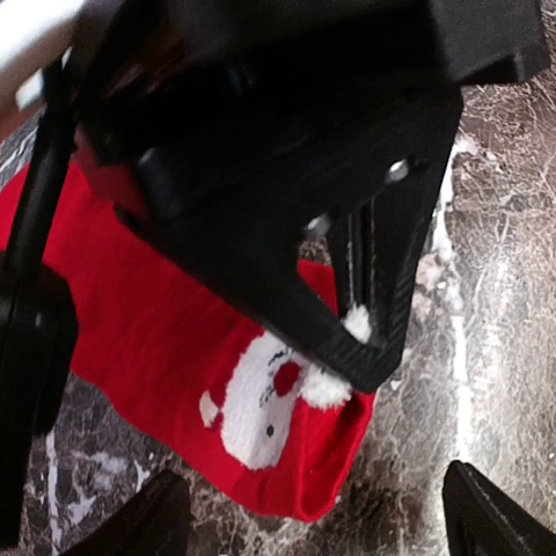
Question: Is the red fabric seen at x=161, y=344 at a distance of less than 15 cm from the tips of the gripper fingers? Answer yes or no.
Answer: Yes.

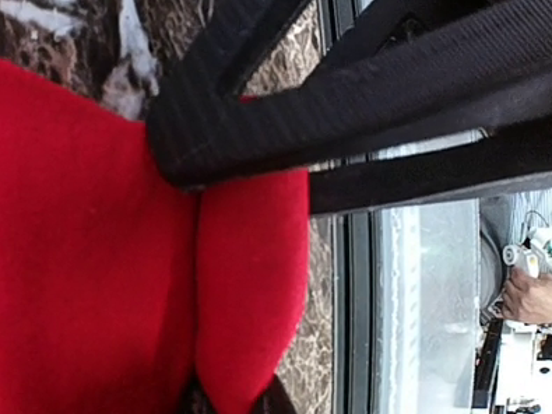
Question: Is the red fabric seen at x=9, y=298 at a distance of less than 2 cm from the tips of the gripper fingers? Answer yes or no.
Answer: No.

